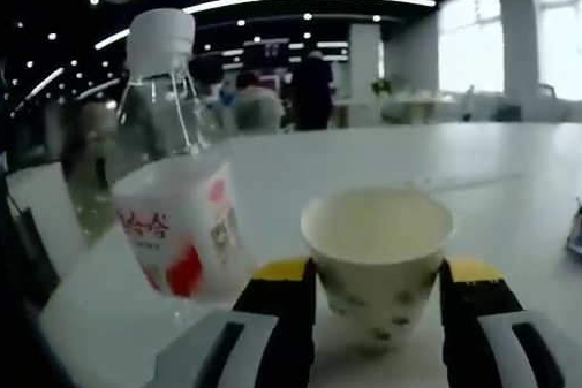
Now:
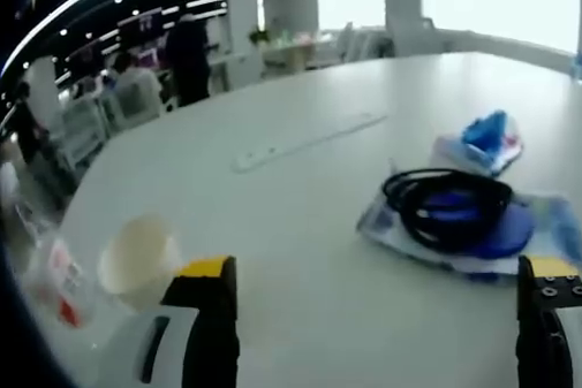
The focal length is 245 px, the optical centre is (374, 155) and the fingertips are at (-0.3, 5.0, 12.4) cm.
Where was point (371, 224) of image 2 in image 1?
[573, 242]
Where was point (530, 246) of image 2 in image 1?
out of view
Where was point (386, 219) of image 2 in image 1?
out of view
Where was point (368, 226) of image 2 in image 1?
[571, 243]
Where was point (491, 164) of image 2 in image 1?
out of view
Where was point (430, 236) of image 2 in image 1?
out of view
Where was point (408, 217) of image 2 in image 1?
out of view
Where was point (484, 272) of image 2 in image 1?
out of view
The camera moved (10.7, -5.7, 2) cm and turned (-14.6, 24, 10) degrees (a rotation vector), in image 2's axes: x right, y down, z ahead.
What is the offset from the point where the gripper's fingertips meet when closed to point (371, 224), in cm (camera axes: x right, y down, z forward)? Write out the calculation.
In image 1: (573, 242)
Lens distortion: too large to triangulate
Estimated depth ≈ 20.5 cm
Right of the camera = (x - centre x) × depth / focal length = (371 - 374) × 20.5 / 245 = -0.3 cm
Down from the camera = (y - centre y) × depth / focal length = (224 - 155) × 20.5 / 245 = 5.8 cm
From the fingertips = (right, down, depth) - fingertips = (-0.3, 5.8, 20.5) - (-0.3, 5.0, 12.4) = (0.0, 0.8, 8.1) cm
Is that point where the fingertips would close? no
